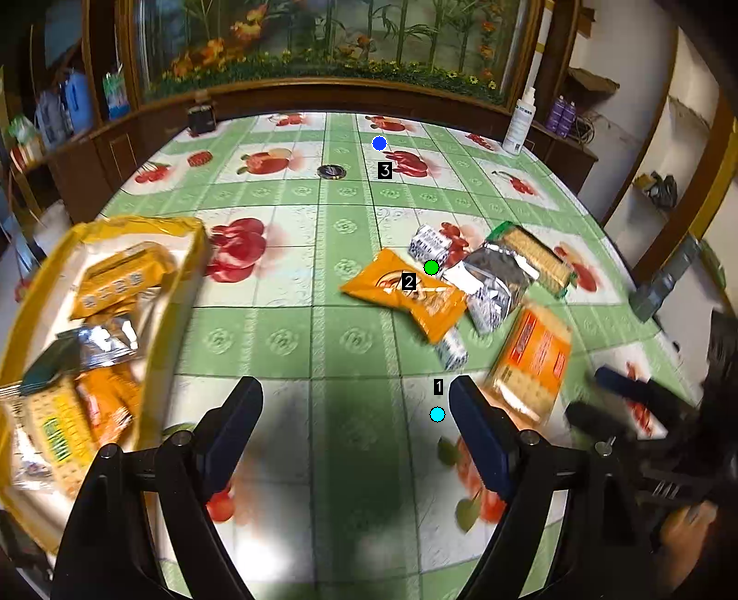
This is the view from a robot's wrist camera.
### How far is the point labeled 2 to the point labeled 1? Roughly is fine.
Approximately 13 cm

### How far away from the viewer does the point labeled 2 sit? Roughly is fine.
Approximately 24 cm

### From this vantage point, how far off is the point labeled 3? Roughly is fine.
Approximately 42 cm

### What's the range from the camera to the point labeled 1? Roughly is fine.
Approximately 17 cm

